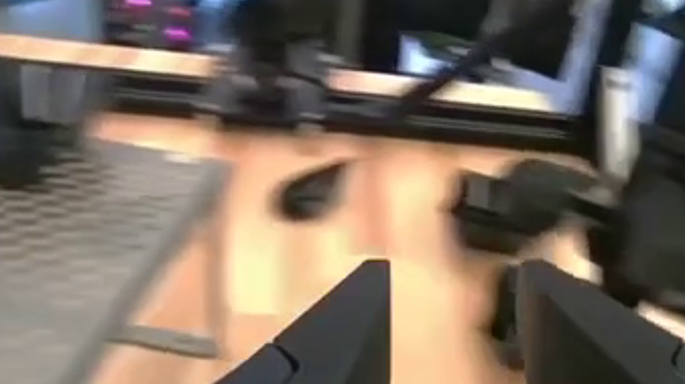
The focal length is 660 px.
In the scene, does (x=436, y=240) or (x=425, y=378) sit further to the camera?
(x=436, y=240)

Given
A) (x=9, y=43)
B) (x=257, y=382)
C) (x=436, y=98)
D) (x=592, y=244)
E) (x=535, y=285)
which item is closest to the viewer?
(x=257, y=382)

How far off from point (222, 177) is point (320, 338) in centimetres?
29.2

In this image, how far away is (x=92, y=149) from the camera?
366 millimetres

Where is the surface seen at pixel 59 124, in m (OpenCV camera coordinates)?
(-0.147, -0.035, 0.356)

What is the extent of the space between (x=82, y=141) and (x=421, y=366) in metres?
0.249

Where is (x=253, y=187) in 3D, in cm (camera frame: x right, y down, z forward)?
(-8.0, -0.4, 60.9)

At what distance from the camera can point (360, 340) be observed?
0.248 feet

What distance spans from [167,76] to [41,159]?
1.443ft

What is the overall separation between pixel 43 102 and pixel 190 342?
0.567 ft

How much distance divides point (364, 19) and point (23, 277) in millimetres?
2021

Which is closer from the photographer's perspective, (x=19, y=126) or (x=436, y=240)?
(x=19, y=126)

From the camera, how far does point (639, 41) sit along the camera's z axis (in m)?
0.651

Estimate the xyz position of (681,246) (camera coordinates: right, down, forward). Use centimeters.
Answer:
(17.8, 2.9, 33.0)

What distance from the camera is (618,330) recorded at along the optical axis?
0.076 m

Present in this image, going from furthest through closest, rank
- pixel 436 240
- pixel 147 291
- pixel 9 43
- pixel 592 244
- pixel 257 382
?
1. pixel 9 43
2. pixel 436 240
3. pixel 592 244
4. pixel 147 291
5. pixel 257 382

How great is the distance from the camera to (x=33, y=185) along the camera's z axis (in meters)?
0.333

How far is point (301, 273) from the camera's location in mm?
510

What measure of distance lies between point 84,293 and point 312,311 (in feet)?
0.691

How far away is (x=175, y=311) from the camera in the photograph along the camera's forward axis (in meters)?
0.461

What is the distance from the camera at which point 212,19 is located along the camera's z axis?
111.25 inches

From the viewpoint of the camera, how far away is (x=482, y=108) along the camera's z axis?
0.768 m

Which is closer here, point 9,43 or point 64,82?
point 64,82
